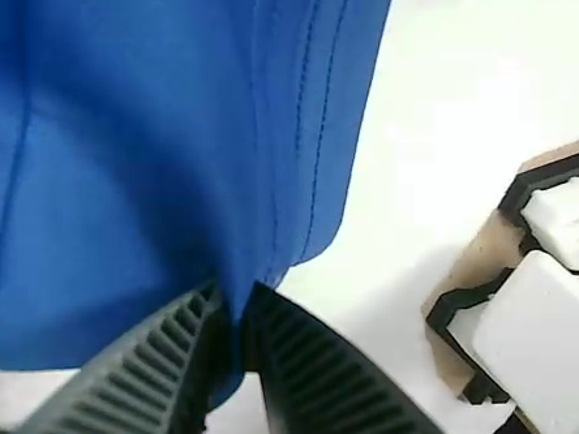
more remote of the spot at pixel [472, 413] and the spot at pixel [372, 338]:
spot at pixel [472, 413]
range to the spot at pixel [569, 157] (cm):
20.7
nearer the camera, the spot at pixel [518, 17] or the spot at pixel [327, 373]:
spot at pixel [327, 373]
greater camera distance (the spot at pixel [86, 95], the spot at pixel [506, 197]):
spot at pixel [506, 197]
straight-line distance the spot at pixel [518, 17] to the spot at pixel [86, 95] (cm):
11.8
